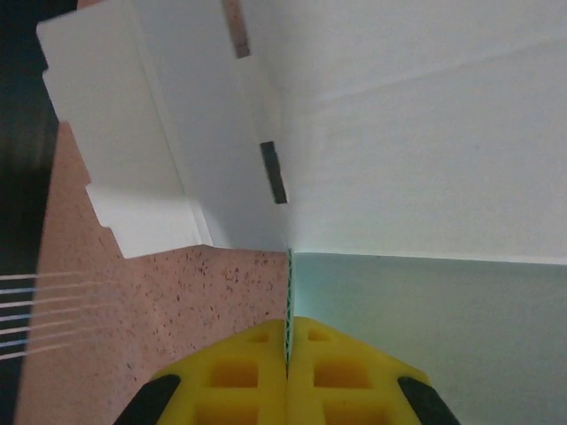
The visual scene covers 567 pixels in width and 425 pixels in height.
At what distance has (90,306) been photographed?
28.3cm

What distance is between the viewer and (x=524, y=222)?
80 mm

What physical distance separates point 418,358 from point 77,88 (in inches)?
5.79

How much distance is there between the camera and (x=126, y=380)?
0.755 ft

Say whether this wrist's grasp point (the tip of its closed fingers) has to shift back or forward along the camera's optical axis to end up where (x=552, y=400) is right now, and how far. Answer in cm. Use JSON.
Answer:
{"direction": "back", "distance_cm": 1.7}

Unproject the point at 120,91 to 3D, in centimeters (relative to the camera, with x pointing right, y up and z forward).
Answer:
(-6.0, 4.4, 12.5)

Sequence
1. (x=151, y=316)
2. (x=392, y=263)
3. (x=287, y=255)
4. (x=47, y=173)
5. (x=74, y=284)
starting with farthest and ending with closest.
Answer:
(x=47, y=173) → (x=74, y=284) → (x=151, y=316) → (x=287, y=255) → (x=392, y=263)

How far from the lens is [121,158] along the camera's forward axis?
0.13 metres

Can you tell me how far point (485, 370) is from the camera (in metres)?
0.09

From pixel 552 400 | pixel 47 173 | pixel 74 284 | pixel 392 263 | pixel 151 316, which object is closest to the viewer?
pixel 552 400

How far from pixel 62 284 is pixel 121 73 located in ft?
0.99

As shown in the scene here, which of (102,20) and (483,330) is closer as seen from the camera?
(483,330)

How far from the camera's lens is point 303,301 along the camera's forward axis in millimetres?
126

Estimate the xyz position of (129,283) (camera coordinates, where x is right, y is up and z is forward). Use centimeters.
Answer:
(-10.4, -4.9, 23.3)

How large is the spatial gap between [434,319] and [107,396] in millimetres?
254

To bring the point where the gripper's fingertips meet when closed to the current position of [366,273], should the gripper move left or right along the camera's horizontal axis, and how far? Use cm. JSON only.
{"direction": "right", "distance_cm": 2.5}

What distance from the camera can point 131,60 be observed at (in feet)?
0.40

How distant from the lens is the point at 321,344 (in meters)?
0.07

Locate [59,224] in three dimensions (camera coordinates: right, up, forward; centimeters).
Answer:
(-23.5, -1.3, 35.9)

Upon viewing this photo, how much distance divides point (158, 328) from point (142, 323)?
0.81 inches

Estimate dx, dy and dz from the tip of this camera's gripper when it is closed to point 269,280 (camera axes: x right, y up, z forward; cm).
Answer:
(-0.7, 0.6, 4.8)

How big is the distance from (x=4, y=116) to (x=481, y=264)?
17.35 inches

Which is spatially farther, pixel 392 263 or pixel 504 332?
pixel 392 263

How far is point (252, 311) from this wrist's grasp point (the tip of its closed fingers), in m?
0.06

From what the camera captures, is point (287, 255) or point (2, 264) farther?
point (2, 264)

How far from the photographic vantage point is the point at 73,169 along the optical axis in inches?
13.17

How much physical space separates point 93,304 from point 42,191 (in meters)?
0.19
